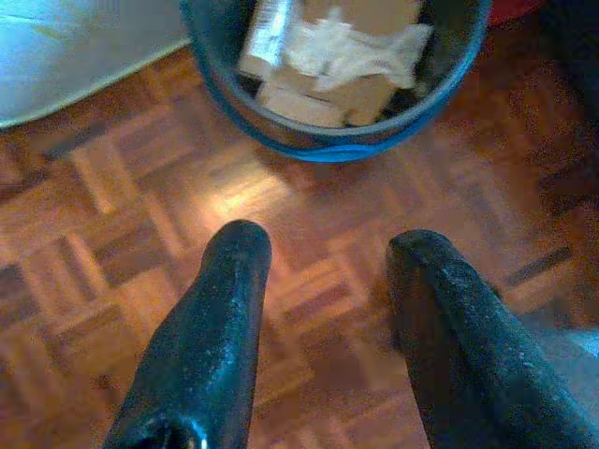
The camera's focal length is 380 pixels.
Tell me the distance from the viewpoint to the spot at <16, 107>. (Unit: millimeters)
Somewhere near 520 millimeters.
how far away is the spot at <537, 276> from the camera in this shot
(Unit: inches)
Looks like 25.1 inches.
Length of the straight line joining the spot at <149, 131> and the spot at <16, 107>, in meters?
About 0.176 meters, straight-line.
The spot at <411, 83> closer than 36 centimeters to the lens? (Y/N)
N
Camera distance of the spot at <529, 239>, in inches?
Roughly 25.3 inches.
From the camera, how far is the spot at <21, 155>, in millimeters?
632 millimeters from the camera.
